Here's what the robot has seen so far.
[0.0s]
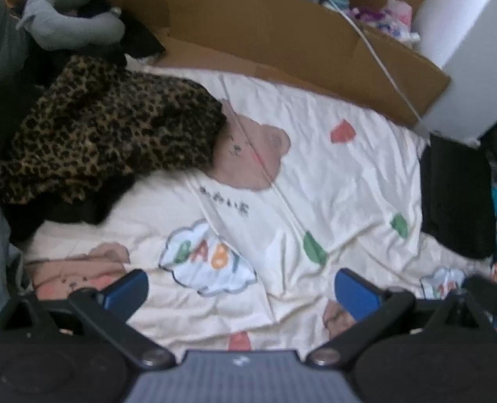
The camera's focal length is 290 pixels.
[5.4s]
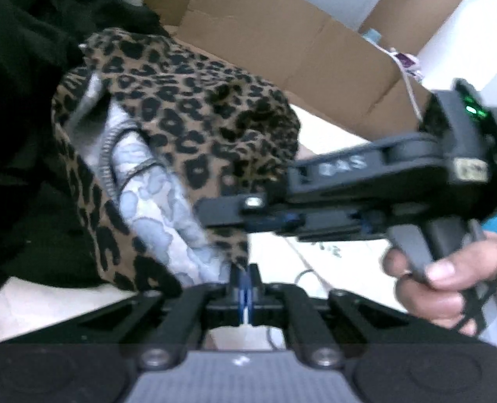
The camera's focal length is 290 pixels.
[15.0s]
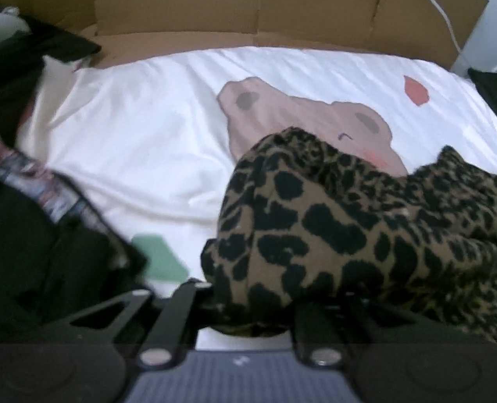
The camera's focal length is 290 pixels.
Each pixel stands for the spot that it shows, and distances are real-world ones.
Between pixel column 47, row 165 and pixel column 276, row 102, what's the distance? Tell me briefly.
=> They're about 24.6 cm apart.
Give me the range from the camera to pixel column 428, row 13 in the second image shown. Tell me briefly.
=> Looks like 67.3 cm.
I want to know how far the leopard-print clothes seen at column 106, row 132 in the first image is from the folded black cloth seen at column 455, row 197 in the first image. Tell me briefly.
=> Looks like 77.5 cm.
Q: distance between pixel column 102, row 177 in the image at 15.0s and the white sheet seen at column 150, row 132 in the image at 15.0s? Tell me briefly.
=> roughly 6.7 cm
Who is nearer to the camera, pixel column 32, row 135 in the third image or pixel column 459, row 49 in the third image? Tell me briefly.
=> Pixel column 32, row 135 in the third image, it seems.
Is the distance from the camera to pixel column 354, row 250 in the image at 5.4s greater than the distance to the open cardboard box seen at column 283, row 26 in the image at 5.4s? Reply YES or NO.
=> NO.
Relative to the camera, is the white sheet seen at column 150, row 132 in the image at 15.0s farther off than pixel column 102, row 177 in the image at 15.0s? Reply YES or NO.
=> YES.
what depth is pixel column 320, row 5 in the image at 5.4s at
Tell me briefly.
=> It's roughly 53.5 cm from the lens.
